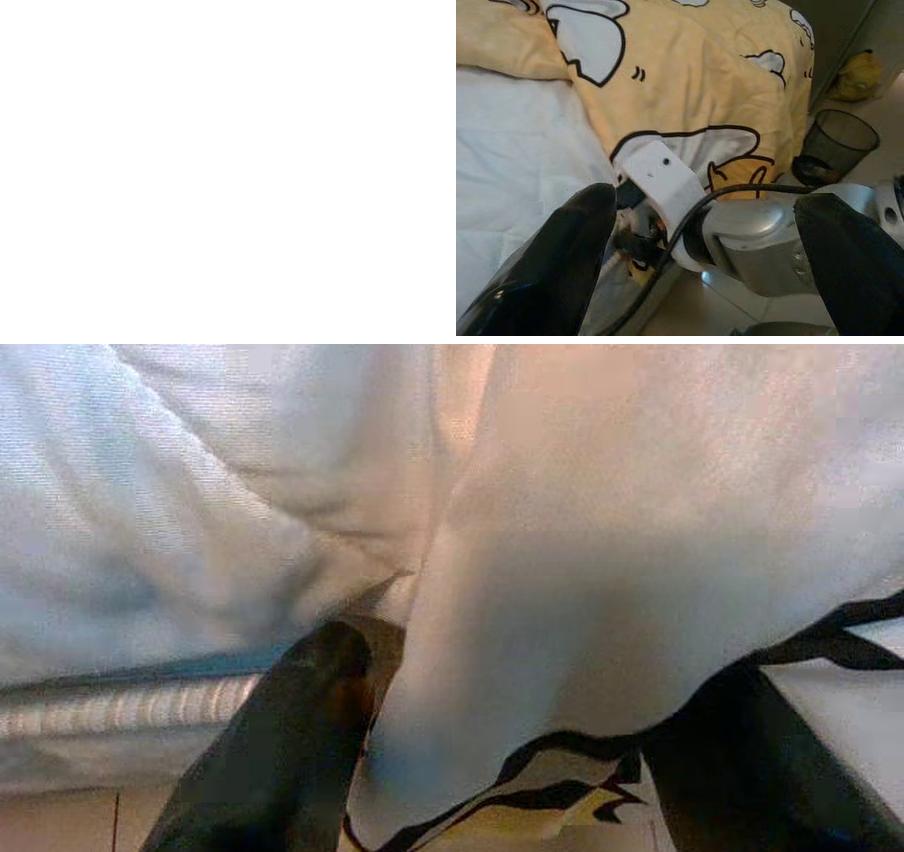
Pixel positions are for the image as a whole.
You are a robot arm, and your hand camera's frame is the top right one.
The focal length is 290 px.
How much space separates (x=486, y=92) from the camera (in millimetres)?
304

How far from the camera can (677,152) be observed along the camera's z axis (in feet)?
1.125

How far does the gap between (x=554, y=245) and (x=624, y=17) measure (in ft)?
1.159

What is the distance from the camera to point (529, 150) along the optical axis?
0.899ft

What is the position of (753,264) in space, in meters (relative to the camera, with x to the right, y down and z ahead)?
(0.046, 0.062, 0.185)

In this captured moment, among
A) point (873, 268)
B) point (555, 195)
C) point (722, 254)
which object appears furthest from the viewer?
point (555, 195)

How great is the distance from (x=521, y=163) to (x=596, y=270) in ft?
0.726

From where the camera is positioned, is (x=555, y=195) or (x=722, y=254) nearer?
(x=722, y=254)

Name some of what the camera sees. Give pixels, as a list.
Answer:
- dark mesh bin (841,144)

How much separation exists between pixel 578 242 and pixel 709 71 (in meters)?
0.350

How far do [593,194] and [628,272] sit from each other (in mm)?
290

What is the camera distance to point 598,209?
0.086 m

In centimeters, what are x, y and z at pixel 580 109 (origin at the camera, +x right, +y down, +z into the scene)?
(-11.3, -6.7, 31.1)

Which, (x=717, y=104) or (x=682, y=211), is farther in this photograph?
(x=717, y=104)

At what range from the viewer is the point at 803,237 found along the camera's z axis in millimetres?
98

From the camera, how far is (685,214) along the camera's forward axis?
0.748ft

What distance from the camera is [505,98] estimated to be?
0.303 metres

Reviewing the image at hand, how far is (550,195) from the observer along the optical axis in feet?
0.856
